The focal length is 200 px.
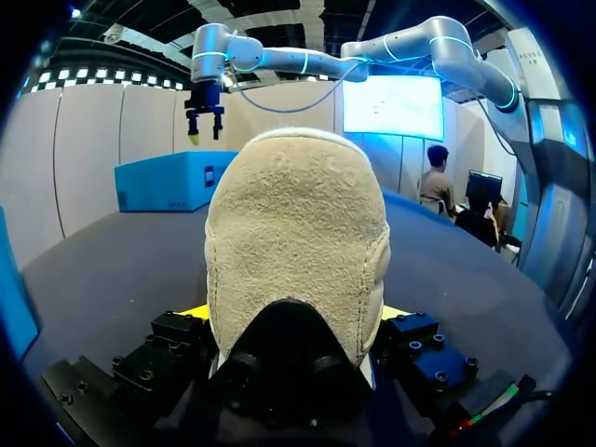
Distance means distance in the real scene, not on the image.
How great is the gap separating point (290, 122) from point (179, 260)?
7.974 feet

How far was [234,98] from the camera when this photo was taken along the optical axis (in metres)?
2.275

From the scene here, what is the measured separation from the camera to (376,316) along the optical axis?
76mm

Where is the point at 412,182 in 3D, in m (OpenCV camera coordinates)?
(1.336, -0.531, 1.951)

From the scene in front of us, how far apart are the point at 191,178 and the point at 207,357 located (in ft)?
1.355

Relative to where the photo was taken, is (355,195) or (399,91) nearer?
(355,195)

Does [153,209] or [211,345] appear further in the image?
[153,209]

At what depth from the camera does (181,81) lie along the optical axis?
3.605m

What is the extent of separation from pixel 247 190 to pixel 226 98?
10.066 feet

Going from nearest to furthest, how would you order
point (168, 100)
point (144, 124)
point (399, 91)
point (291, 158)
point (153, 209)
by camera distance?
point (291, 158)
point (153, 209)
point (399, 91)
point (144, 124)
point (168, 100)

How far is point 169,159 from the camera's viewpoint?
36.3 centimetres

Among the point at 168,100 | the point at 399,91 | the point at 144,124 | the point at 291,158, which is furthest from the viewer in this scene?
the point at 168,100

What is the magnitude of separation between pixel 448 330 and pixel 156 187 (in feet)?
1.890

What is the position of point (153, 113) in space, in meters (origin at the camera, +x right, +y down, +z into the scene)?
(-1.686, -1.356, 1.562)

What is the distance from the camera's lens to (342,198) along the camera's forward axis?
0.071 m

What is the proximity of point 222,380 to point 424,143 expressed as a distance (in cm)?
212.7

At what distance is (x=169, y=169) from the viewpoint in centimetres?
37.2

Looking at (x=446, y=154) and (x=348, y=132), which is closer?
(x=446, y=154)

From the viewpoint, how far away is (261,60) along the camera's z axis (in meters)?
0.426

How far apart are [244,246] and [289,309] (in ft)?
0.094

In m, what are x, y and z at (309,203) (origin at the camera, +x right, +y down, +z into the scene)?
(0.005, -0.009, 0.071)

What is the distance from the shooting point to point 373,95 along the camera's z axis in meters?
1.541

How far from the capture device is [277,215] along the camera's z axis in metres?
0.072
